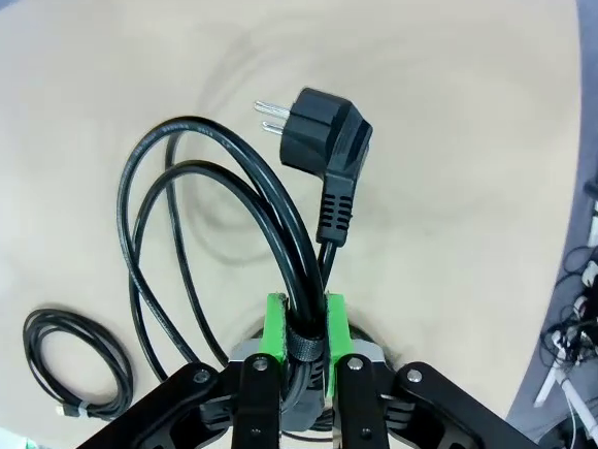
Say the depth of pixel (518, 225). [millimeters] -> 275 millimeters.
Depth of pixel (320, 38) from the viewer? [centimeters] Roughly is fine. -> 24 centimeters.
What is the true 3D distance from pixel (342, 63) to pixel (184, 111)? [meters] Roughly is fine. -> 0.12 meters.
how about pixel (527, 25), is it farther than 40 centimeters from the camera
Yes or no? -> No.
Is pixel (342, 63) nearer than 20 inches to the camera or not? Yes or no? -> Yes.
